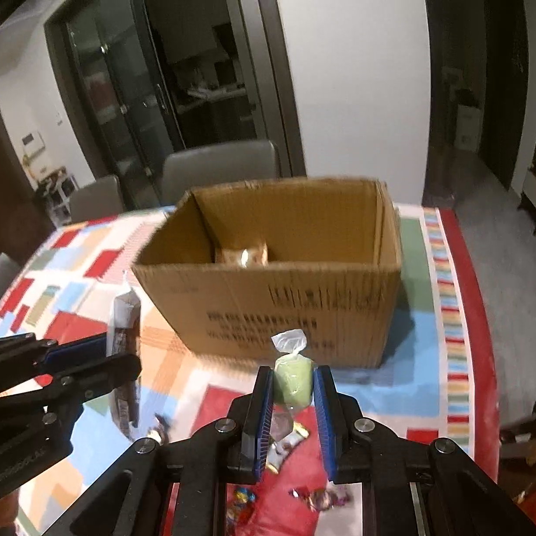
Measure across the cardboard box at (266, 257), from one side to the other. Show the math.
Actual size ≈ 20.2 cm
Edges: (263, 358), (270, 180)
Size in the image = √((270 − 263)² + (358 − 180)²) = 178 px
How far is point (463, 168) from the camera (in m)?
2.097
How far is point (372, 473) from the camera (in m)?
0.059
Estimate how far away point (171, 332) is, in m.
0.362
